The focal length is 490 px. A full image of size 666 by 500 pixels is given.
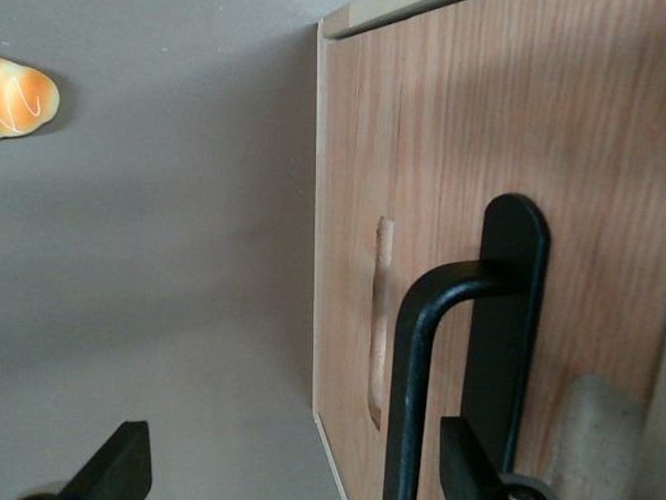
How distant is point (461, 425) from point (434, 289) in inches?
1.52

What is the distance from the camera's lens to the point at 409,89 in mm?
211

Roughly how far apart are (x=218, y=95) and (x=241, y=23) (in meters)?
0.052

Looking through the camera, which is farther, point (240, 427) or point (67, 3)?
point (240, 427)

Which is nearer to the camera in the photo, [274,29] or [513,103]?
[513,103]

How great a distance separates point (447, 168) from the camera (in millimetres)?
182

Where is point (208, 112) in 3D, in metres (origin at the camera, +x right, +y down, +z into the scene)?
(-0.090, -0.100, 0.356)

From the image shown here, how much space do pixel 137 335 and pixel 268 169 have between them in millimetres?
169

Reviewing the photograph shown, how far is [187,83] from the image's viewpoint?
34.6 centimetres

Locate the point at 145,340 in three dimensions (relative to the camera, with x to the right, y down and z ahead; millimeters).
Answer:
(-152, 73, 395)

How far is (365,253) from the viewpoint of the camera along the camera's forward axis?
284 millimetres

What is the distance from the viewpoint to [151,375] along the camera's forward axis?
0.407 meters

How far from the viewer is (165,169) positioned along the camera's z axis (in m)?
0.360

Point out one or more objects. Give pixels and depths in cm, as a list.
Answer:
- top drawer [490,188]: 15.4 cm

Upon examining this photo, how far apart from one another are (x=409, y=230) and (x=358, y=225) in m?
0.076

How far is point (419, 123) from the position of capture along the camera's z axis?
0.667 feet

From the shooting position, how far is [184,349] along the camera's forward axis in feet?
1.334

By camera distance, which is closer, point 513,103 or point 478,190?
point 513,103
